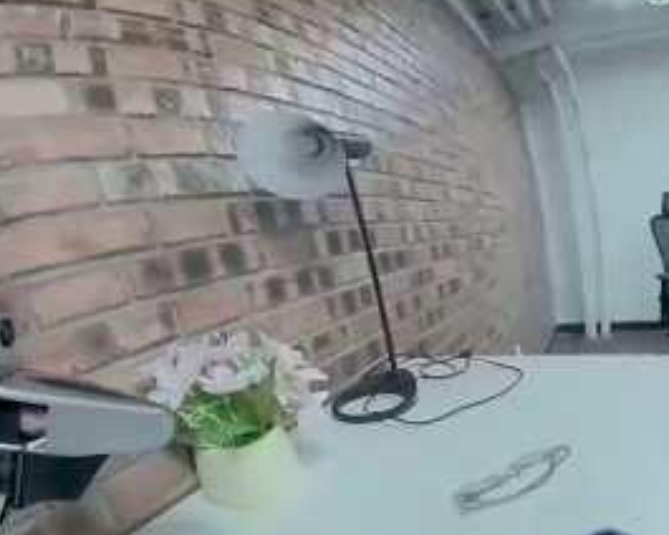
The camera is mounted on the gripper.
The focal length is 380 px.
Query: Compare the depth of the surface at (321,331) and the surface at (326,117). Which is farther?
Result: The surface at (326,117).
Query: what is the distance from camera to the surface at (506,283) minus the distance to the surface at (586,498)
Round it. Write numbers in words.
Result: One hundred sixty-eight centimetres.
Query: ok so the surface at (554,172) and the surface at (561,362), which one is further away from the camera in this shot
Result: The surface at (554,172).
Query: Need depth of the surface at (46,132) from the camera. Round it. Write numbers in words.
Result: Thirty-nine centimetres.
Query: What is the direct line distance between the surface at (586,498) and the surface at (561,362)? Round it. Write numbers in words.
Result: Forty-three centimetres.
